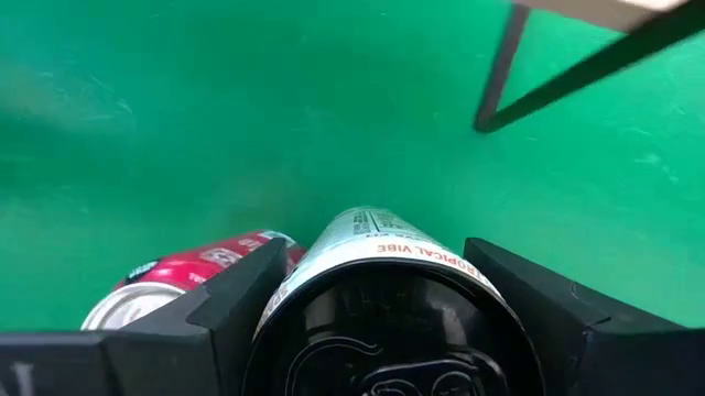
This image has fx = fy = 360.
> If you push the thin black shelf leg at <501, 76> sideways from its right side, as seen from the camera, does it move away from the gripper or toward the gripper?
Toward the gripper.
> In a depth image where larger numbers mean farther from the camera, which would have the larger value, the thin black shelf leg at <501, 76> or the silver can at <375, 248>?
The thin black shelf leg.
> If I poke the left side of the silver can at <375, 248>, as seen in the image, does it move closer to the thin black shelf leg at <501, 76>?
Yes.
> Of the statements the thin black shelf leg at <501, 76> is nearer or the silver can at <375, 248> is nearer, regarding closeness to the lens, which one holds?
The silver can is nearer.
